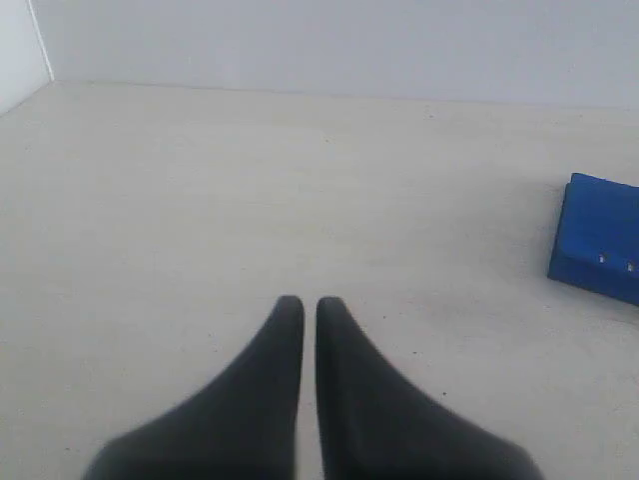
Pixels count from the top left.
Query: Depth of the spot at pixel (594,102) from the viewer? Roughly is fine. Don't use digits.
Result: sixty-two centimetres
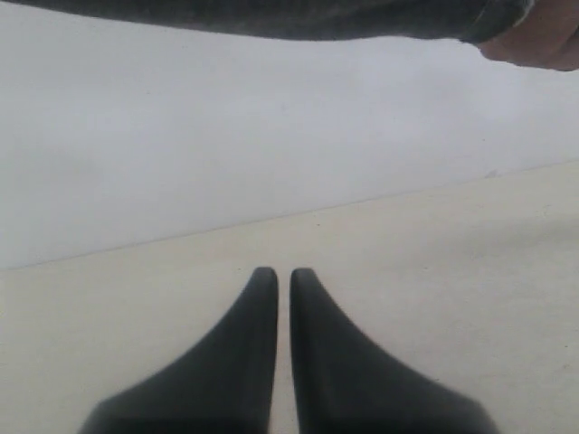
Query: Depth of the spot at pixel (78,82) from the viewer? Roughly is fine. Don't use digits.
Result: fifty-eight centimetres
